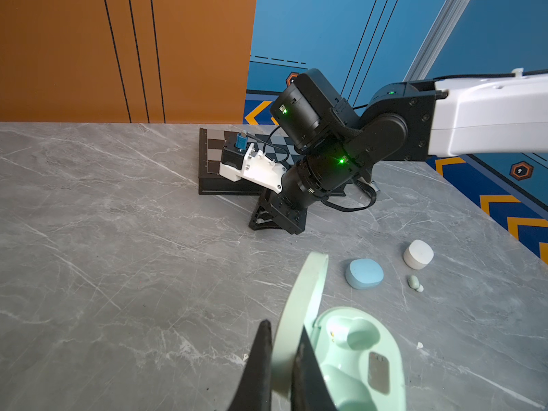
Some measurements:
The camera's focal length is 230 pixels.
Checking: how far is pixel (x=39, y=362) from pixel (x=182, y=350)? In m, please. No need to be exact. It comes to 0.13 meters.
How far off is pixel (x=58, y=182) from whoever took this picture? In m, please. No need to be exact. 0.38 meters.
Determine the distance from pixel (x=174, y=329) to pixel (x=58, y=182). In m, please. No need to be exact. Looks like 0.31 meters.
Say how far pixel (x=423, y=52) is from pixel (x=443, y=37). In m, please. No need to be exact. It comes to 0.06 meters.
